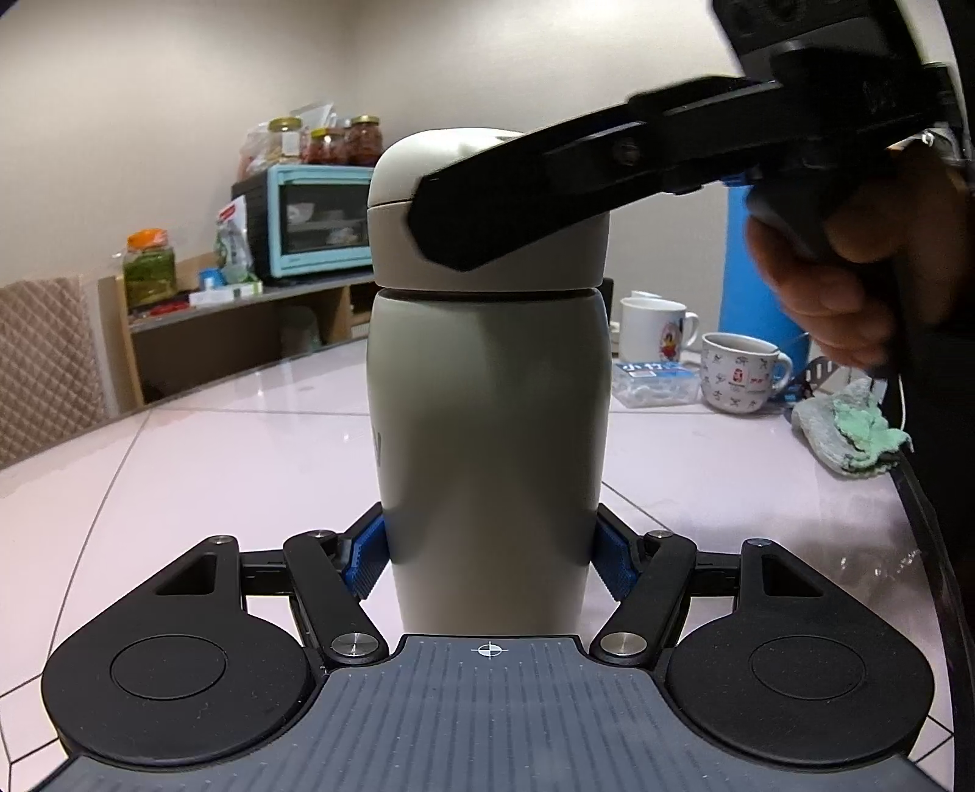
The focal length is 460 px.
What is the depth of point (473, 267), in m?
0.08
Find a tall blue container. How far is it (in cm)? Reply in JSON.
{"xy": [749, 306], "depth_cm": 44.4}
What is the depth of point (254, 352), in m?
1.20
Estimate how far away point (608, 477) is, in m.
0.31
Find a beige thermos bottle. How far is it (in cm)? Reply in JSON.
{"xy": [489, 364], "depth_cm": 8.9}
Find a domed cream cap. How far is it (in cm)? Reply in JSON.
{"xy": [567, 259], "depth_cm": 8.7}
